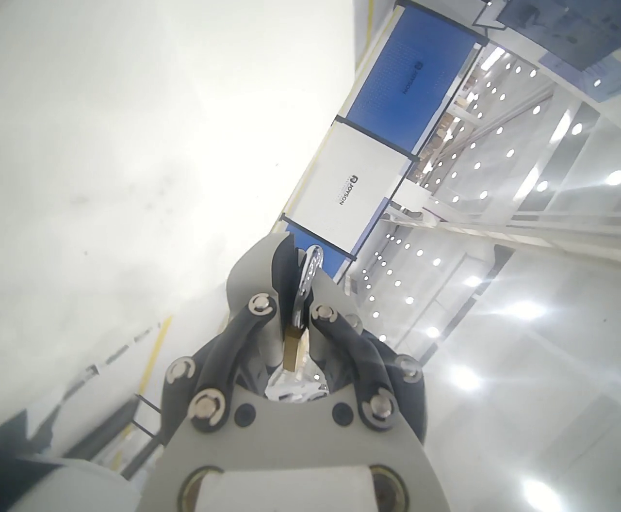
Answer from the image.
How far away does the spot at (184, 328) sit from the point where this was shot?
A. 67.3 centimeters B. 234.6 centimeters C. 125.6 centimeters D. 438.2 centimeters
B. 234.6 centimeters
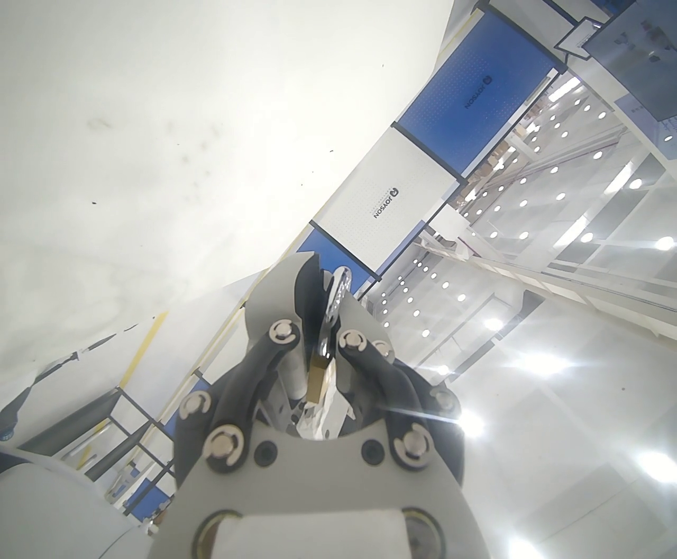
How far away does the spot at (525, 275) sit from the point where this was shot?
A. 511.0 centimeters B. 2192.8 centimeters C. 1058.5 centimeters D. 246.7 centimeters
A. 511.0 centimeters
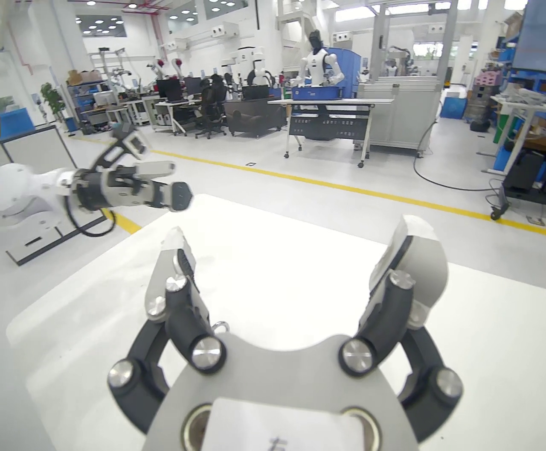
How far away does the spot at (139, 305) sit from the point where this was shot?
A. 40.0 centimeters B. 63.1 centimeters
A. 40.0 centimeters
